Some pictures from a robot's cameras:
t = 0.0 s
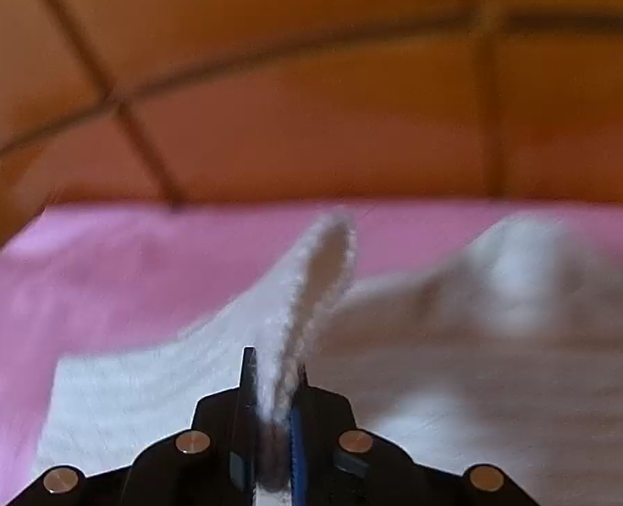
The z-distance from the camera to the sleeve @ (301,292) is 131 millimetres.
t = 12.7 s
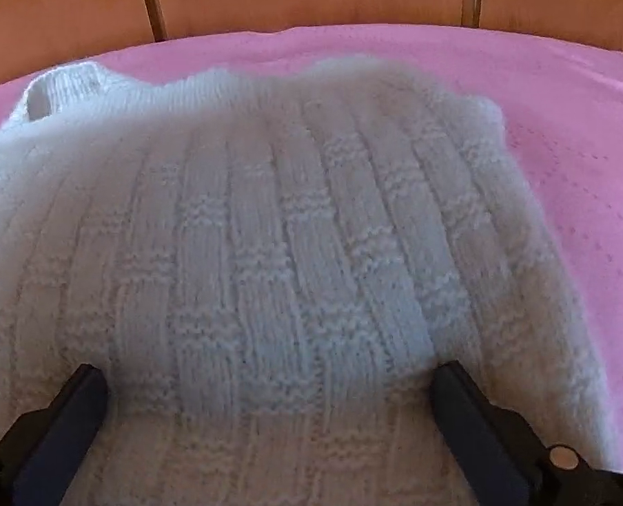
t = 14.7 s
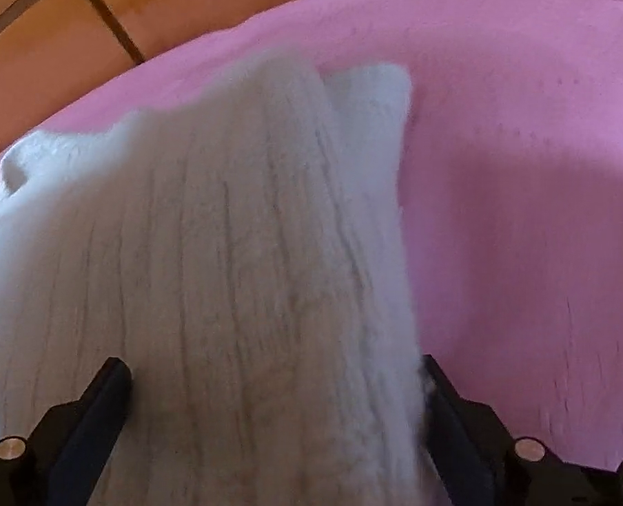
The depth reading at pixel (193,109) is 182 millimetres.
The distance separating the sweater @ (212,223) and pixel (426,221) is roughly 79 millimetres.
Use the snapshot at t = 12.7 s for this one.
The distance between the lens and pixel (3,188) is 147 millimetres.
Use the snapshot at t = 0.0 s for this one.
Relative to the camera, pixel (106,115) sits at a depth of 429 millimetres.
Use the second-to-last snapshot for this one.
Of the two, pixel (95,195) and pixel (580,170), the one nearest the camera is pixel (95,195).
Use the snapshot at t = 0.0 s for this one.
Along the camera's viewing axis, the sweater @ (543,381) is 195 millimetres out.
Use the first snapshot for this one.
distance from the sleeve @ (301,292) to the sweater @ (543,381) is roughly 154 millimetres
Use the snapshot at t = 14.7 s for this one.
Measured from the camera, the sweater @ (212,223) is 128 millimetres away.
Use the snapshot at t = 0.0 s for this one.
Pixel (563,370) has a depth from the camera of 196 millimetres.
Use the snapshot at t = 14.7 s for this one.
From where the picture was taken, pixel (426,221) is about 156 millimetres away.
